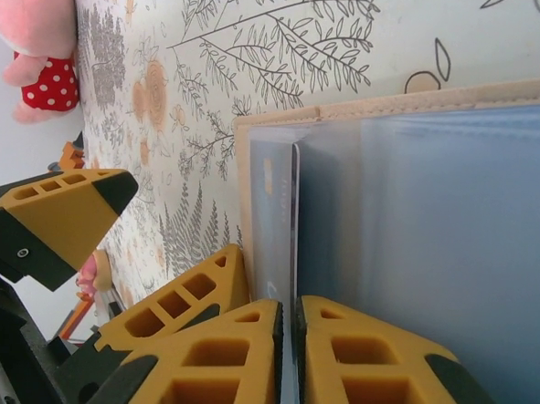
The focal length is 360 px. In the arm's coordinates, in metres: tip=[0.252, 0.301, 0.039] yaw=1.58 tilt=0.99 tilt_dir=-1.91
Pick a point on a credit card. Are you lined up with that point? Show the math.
Credit card: at (285, 212)
Spot straight below the gripper: (351, 292)
Gap right in the picture ~ -0.027 m
Gap up in the picture ~ 0.019 m
Picture right, in the arm's axes = (cos(yaw), sin(yaw)) = (cos(1.58), sin(1.58)) = (-0.009, 1.000)
Picture up, in the arm's axes = (-sin(yaw), cos(yaw)) = (-1.000, -0.009)
Move = gap right * picture right + gap up * picture up = -0.027 * (-0.009, 1.000) + 0.019 * (-1.000, -0.009) = (-0.019, -0.027) m
New position = tip + move = (0.252, 0.301) + (-0.019, -0.027) = (0.233, 0.274) m
Length of the move = sqrt((-0.019)**2 + (-0.027)**2) = 0.033 m
Lined up (within 0.02 m)? 0.033 >= 0.02, so no
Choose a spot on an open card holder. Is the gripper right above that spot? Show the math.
Open card holder: at (406, 105)
Spot straight below the gripper: (351, 292)
Gap right in the picture ~ 0.014 m
Gap up in the picture ~ 0.053 m
Picture right, in the arm's axes = (cos(yaw), sin(yaw)) = (cos(1.58), sin(1.58)) = (-0.009, 1.000)
Picture up, in the arm's axes = (-sin(yaw), cos(yaw)) = (-1.000, -0.009)
Move = gap right * picture right + gap up * picture up = 0.014 * (-0.009, 1.000) + 0.053 * (-1.000, -0.009) = (-0.053, 0.014) m
New position = tip + move = (0.252, 0.301) + (-0.053, 0.014) = (0.199, 0.315) m
Length of the move = sqrt((-0.053)**2 + 0.014**2) = 0.055 m
Lined up (within 0.02 m)? 0.055 >= 0.02, so no
